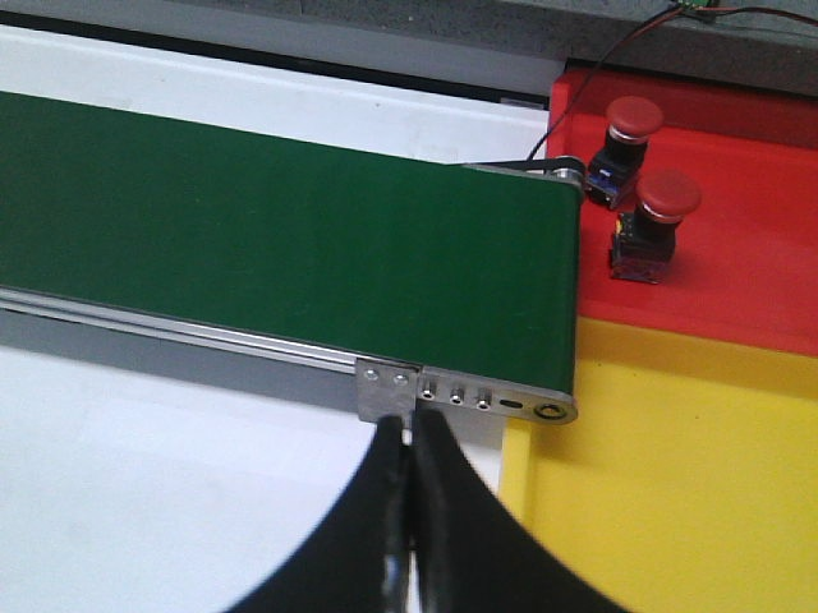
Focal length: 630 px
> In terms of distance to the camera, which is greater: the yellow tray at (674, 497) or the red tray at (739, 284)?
the red tray
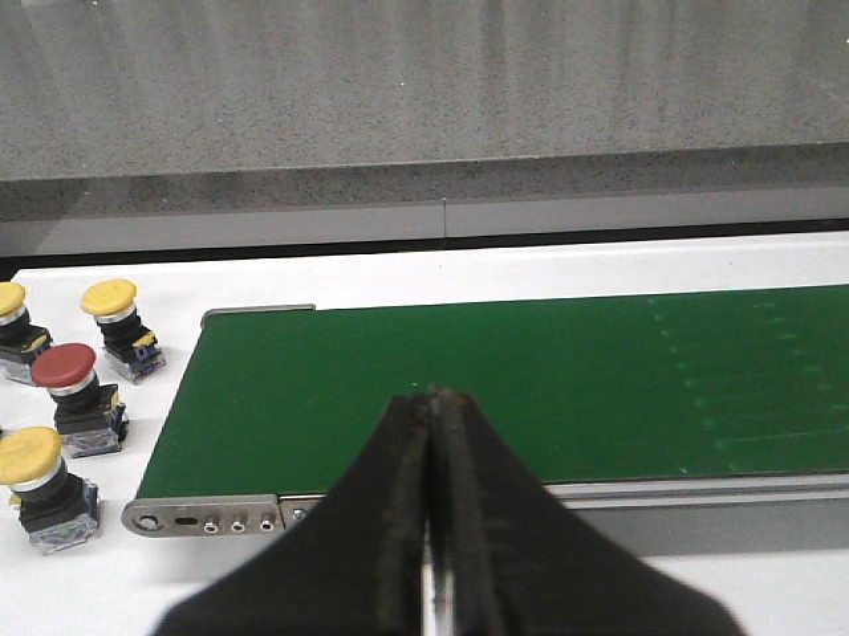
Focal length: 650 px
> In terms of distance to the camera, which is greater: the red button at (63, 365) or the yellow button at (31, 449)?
the red button
